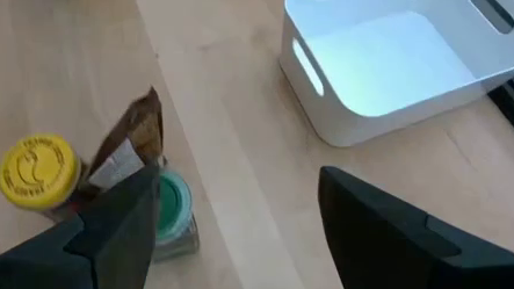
Question: If someone blew on the white tray near x=396, y=51 from the side facing away from the middle of the photo, which way would it drift in the image, left or right?
a: right b: left
Answer: b

Question: To drag the yellow-lidded jar away from the centre of the photo, which way should it be pulled, left or right?
a: right b: left
Answer: b

